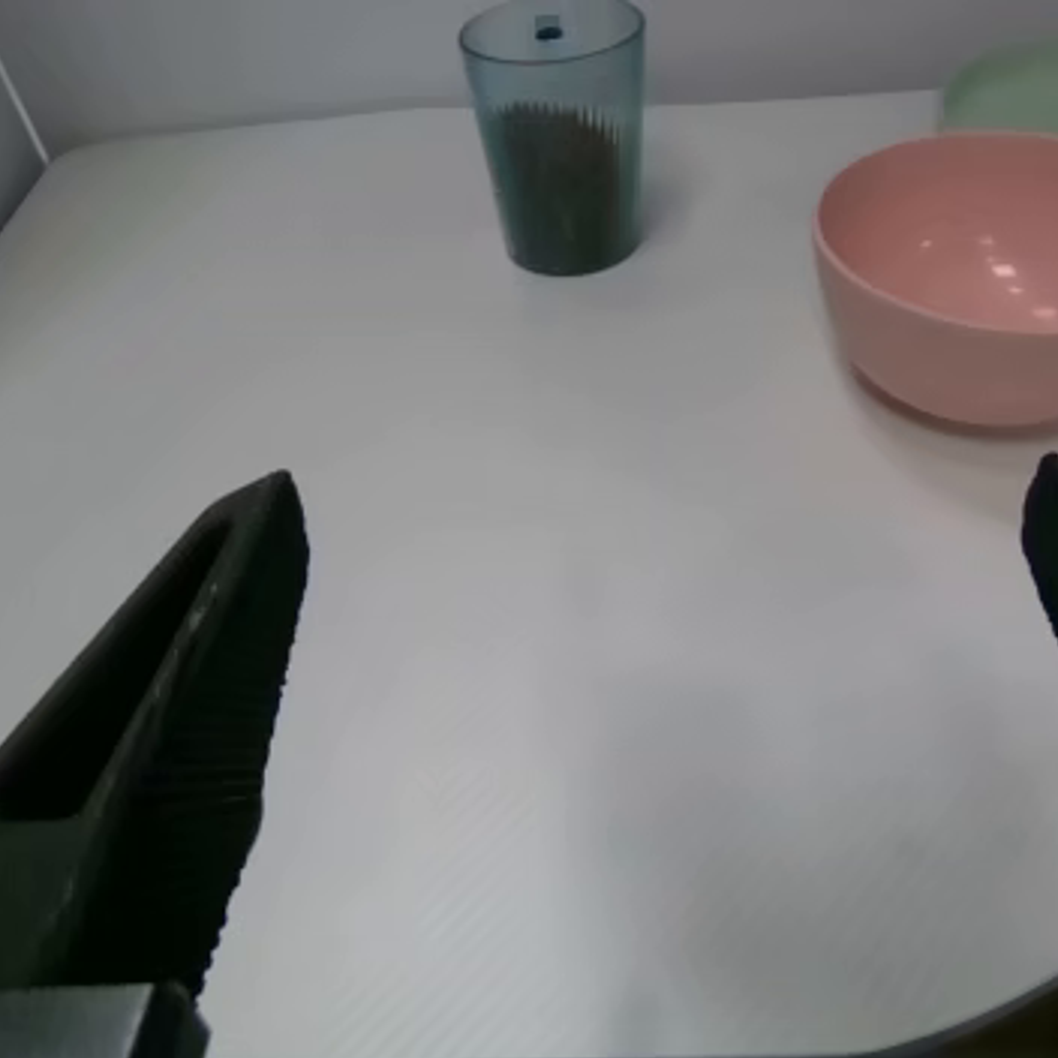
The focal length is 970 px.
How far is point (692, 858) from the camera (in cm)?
27.8
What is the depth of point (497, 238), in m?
0.53
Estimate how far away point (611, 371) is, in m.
0.44
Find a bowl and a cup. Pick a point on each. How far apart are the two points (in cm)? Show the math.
Bowl: at (1020, 272), depth ≈ 42.7 cm
Cup: at (557, 136), depth ≈ 43.7 cm
Gap across the image ≈ 21.4 cm
Depth gap = 43.7 − 42.7 = 1.0 cm
Total distance = √(gap across the image² + depth gap²) = √(21.4² + 1.0²) = 21.4 cm
